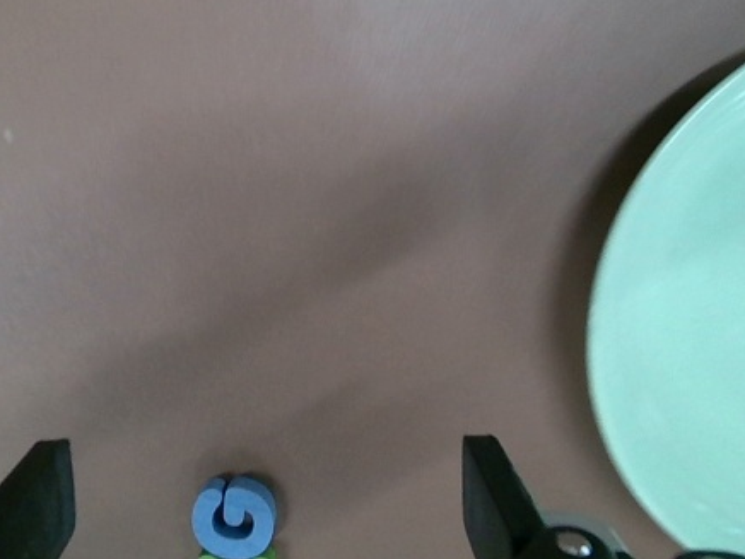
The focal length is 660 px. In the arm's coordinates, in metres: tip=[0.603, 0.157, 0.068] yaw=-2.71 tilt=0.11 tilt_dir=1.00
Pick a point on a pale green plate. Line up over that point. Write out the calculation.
Pale green plate: pixel (723, 311)
Going straight down, the gripper lands at: (299, 338)
Offset right in the picture: about 0.144 m
Offset up in the picture: about 0.013 m
Picture right, in the arm's axes = (cos(yaw), sin(yaw)) = (cos(-2.71), sin(-2.71)) = (-0.908, -0.418)
Picture up, in the arm's axes = (-sin(yaw), cos(yaw)) = (0.418, -0.908)
Move = offset right * picture right + offset up * picture up = 0.144 * (-0.908, -0.418) + 0.013 * (0.418, -0.908) = (-0.125, -0.072) m
Goal = tip + move = (0.603, 0.157) + (-0.125, -0.072) = (0.478, 0.085) m
Length of the move = sqrt((-0.125)^2 + (-0.072)^2) = 0.144 m
Lined up already (within 0.02 m)? 0.144 >= 0.02, so no
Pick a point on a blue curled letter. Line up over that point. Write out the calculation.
Blue curled letter: pixel (233, 513)
Going straight down, the gripper lands at: (299, 338)
Offset right in the picture: about -0.026 m
Offset up in the picture: about -0.067 m
Picture right, in the arm's axes = (cos(yaw), sin(yaw)) = (cos(-2.71), sin(-2.71)) = (-0.908, -0.418)
Picture up, in the arm's axes = (-sin(yaw), cos(yaw)) = (0.418, -0.908)
Move = offset right * picture right + offset up * picture up = -0.026 * (-0.908, -0.418) + (-0.067) * (0.418, -0.908) = (-0.004, 0.072) m
Goal = tip + move = (0.603, 0.157) + (-0.004, 0.072) = (0.599, 0.229) m
Length of the move = sqrt((-0.004)^2 + 0.072^2) = 0.072 m
Lined up already (within 0.02 m)? 0.072 >= 0.02, so no
